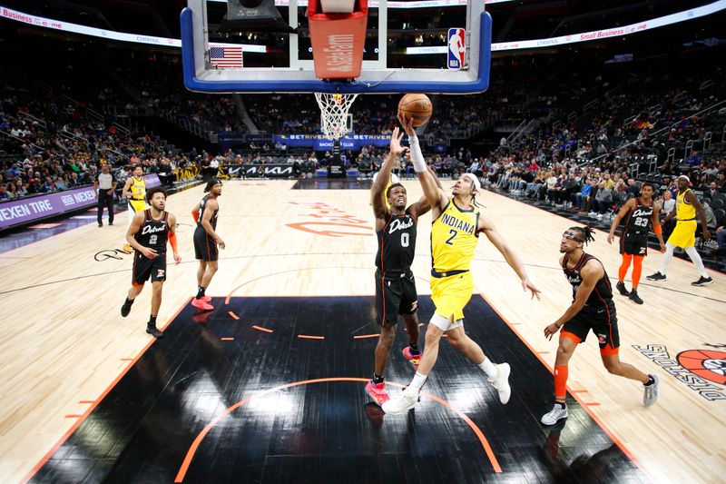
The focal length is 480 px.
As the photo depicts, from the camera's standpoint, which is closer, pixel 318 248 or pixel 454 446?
pixel 454 446

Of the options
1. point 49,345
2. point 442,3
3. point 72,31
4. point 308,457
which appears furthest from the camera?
point 72,31

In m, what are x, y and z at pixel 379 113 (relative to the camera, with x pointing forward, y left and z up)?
(36.31, -1.26, 9.66)

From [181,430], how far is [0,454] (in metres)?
1.23

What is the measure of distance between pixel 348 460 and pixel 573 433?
1787 millimetres

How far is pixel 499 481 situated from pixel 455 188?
2.18 meters

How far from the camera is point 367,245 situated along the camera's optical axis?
413 inches

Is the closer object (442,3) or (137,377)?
(137,377)

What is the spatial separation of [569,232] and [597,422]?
1590mm

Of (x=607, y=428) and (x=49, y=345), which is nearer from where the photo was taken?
(x=607, y=428)

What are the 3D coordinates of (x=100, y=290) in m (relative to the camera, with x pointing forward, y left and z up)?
(7.43, 4.03, -0.74)

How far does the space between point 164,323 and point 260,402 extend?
2.39m

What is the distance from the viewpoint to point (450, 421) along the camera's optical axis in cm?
396

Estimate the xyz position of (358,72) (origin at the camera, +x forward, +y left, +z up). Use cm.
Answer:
(552, 5, 193)

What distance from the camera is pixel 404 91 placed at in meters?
5.57

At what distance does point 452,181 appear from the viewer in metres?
26.3

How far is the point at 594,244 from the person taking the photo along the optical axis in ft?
36.1

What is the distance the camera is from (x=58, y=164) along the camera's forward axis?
17.7 m

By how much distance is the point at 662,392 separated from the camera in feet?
14.6

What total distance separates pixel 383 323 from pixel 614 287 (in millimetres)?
5204

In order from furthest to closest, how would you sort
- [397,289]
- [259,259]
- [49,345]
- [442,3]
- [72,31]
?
[72,31]
[442,3]
[259,259]
[49,345]
[397,289]

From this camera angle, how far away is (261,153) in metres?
30.9

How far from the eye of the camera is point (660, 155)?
17984 millimetres
